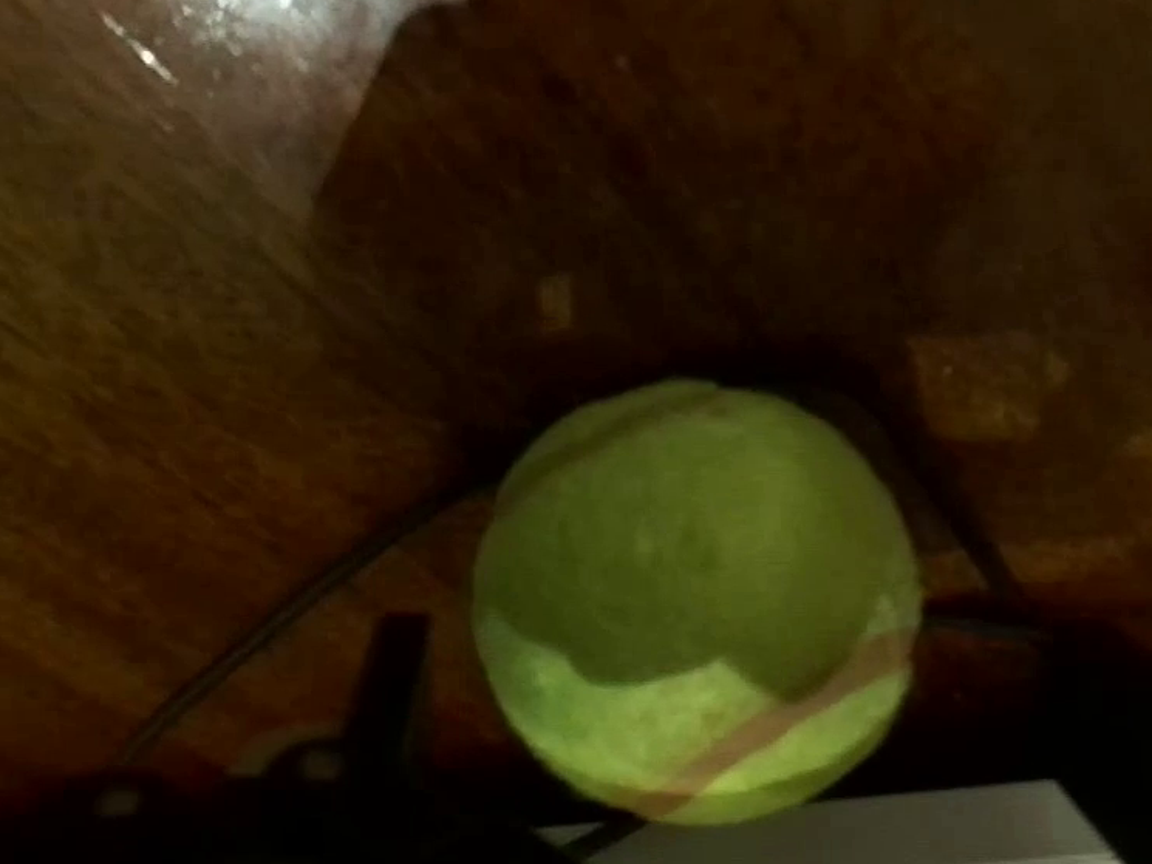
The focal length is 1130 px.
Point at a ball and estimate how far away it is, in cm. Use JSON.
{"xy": [695, 592], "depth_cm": 14.0}
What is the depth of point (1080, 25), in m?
0.146
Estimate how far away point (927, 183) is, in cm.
15.9
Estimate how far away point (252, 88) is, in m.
0.150
